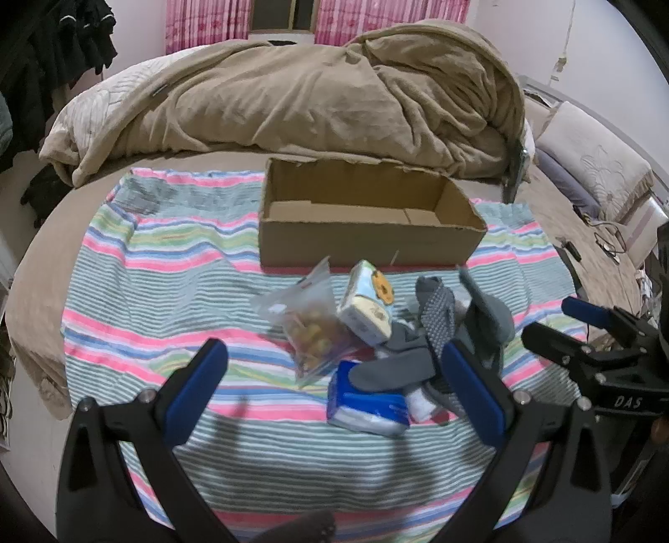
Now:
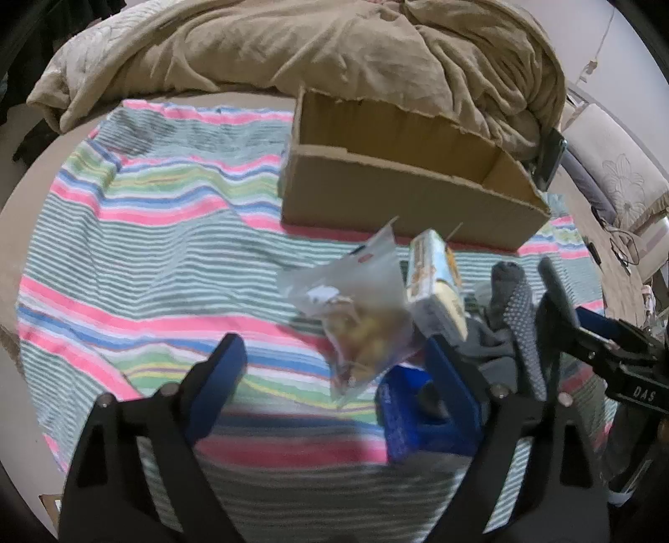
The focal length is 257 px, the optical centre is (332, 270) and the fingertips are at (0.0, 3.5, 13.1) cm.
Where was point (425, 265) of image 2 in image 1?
[353, 286]
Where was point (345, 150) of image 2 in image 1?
[308, 202]
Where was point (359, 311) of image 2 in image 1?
[303, 319]
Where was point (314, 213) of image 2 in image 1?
[281, 257]
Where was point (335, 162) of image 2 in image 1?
[286, 223]
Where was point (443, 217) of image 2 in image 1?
[380, 248]
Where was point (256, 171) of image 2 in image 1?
[242, 227]
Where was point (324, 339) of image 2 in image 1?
[288, 342]
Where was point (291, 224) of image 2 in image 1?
[268, 266]
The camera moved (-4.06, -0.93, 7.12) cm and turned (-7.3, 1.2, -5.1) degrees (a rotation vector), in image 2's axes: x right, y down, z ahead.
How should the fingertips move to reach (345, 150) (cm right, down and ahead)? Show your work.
In image 1: (308, 202)
Lens distortion: small
With the camera's turn undone = (308, 202) rotated by (7.3, -1.2, 5.1) degrees = (309, 163)
Shift in x = 309 - 345 = -36 px
Pixels from centre = 309 - 332 = -23 px
Depth = (focal length · move right - pixels from centre · move ahead) / shift = (257 · (-4.06) - (-23) · 7.12) / (-36) = (-1043.42 - (-163.76)) / (-36) = -879.66 / (-36) = 24.4 cm
Right of the camera ≈ 1.3 cm
Down from the camera ≈ -12.4 cm
From the fingertips = (right, down, depth) - fingertips = (1.3, -12.4, 24.4) - (0.0, 3.5, 13.1) = (1.3, -15.9, 11.3) cm
Between the fingers? no
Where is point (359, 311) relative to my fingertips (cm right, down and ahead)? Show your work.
In image 1: (303, 319)
Lens distortion: small
With the camera's turn undone = (303, 319) rotated by (7.3, -1.2, 5.1) degrees = (295, 283)
Shift in x = 295 - 359 = -64 px
Pixels from centre = 295 - 332 = -37 px
Depth = (focal length · move right - pixels from centre · move ahead) / shift = (257 · (-4.06) - (-37) · 7.12) / (-64) = (-1043.42 - (-263.44)) / (-64) = -779.98 / (-64) = 12.2 cm
Right of the camera = (x - centre x) · depth / focal length = (359 - 332) · 12.2 / 257 = 1.3 cm
Down from the camera = (y - centre y) · depth / focal length = (311 - 270) · 12.2 / 257 = 1.9 cm
From the fingertips = (right, down, depth) - fingertips = (1.3, 1.9, 12.2) - (0.0, 3.5, 13.1) = (1.3, -1.6, -0.9) cm
Between the fingers? maybe
